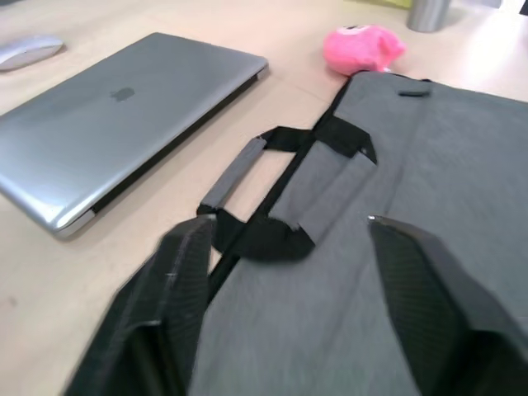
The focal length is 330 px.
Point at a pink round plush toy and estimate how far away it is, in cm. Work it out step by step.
Position in the image: (363, 49)
Edge pixels: (323, 53), (405, 46)
Size in pixels = √((405 − 323)² + (53 − 46)²) = 82 px
Physical size ≈ 10.3 cm
Depth = focal length × physical size ÷ size in pixels = 330 × 10.3 ÷ 82 = 41.5 cm
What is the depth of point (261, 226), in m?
0.230
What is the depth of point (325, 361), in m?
0.178
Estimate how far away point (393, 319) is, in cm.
8.9
